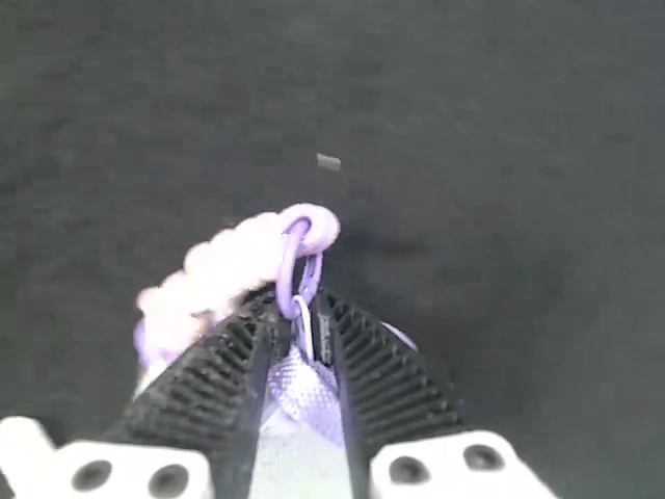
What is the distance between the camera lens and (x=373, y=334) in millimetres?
111

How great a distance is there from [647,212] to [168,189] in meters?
0.158

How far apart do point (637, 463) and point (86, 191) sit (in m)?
0.212

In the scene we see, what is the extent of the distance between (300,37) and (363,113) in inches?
1.05

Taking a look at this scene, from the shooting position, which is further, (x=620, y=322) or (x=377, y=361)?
(x=620, y=322)

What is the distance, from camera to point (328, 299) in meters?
0.127

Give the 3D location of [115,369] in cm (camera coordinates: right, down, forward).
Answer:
(-6.5, 3.4, 13.6)

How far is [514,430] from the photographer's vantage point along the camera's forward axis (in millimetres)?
165

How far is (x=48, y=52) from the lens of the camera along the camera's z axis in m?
0.119

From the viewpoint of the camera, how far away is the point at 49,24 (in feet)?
0.386

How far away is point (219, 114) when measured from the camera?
130 millimetres

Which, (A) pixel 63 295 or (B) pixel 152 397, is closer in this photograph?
(B) pixel 152 397

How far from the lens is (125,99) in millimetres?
125

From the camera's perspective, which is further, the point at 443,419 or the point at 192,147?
the point at 192,147

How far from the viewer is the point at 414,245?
0.147 meters

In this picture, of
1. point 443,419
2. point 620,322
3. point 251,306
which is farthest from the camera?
point 620,322

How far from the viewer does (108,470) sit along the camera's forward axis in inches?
2.91

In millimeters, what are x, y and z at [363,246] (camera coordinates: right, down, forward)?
(7, -1, 144)

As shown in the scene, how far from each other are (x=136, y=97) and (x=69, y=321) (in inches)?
2.54

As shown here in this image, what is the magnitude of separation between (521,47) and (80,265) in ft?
0.469

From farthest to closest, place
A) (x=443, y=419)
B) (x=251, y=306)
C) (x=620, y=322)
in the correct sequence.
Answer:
(x=620, y=322) > (x=251, y=306) > (x=443, y=419)

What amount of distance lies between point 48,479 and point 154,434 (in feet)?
0.055

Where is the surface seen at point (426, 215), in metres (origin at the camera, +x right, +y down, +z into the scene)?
(0.027, -0.011, 0.147)
